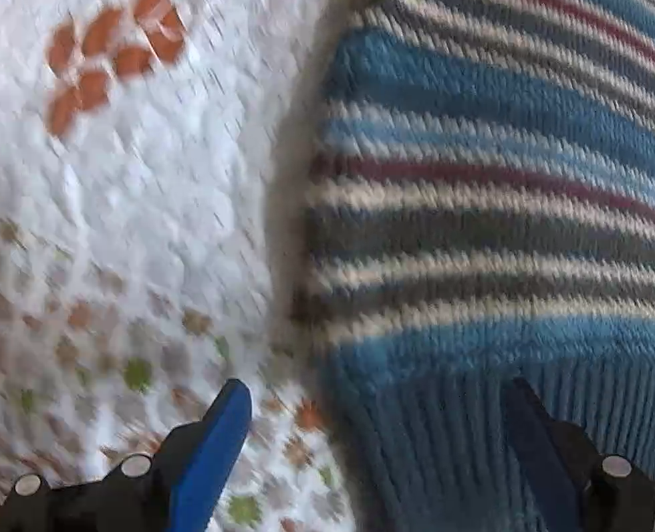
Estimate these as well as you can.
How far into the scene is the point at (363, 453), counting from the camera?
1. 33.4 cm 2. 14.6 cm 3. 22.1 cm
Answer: 2
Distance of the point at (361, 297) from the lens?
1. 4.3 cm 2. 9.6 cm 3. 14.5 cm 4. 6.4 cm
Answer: 3
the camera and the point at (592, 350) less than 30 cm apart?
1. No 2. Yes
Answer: 2
